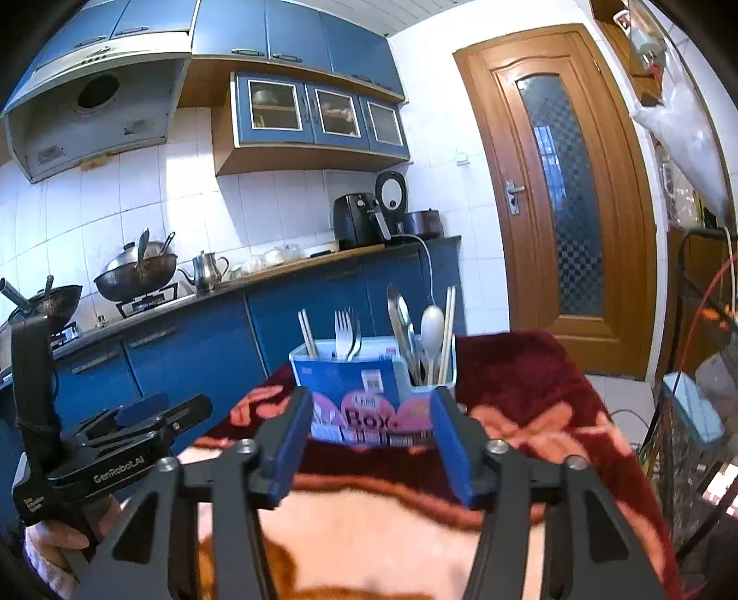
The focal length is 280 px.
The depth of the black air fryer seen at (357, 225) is 1283 millimetres.
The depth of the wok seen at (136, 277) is 600 millimetres.
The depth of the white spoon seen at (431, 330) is 320 millimetres.
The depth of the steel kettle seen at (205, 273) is 1006 millimetres.
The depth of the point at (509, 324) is 1501 millimetres.
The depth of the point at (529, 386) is 349 millimetres.
